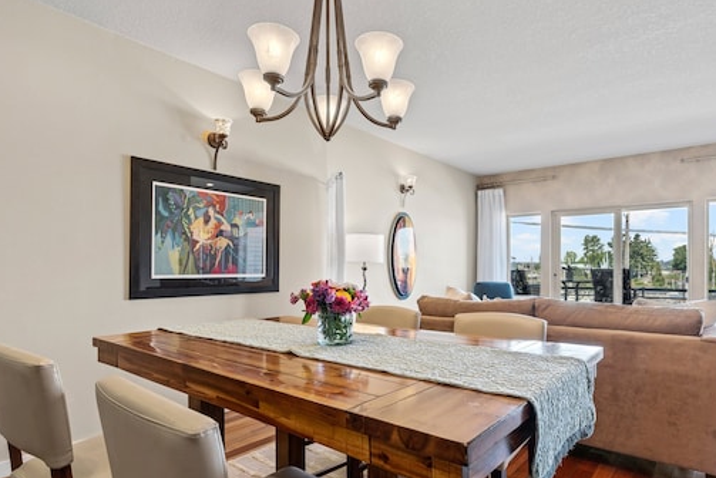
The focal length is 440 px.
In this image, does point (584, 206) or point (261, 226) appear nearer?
point (261, 226)

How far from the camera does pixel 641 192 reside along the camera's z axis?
17.1ft

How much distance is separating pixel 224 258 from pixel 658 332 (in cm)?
278

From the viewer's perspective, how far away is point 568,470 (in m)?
2.26

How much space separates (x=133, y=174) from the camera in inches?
111

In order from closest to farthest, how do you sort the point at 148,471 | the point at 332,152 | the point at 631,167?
the point at 148,471 → the point at 332,152 → the point at 631,167

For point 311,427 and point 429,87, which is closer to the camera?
point 311,427

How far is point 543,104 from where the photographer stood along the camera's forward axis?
3.74m

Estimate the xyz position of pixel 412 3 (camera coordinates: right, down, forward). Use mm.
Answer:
(297, -1247, 2375)

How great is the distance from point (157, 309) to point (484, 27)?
2.66 metres

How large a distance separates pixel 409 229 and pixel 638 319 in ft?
10.1

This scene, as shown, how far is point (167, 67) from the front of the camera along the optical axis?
3.04 meters

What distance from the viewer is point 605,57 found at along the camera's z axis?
2875 mm

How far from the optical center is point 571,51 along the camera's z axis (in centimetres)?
282

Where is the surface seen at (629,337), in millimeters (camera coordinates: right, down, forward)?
(1445, 525, 2173)

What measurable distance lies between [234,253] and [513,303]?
2008mm

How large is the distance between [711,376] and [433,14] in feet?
7.72

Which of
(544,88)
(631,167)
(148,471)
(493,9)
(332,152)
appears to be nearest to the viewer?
(148,471)

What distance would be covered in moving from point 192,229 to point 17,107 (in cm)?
108

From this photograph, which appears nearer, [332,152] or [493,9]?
[493,9]

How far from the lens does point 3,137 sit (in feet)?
7.83

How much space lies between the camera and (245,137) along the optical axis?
345cm

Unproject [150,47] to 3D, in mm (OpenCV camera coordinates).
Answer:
(-1305, -1207, 2962)
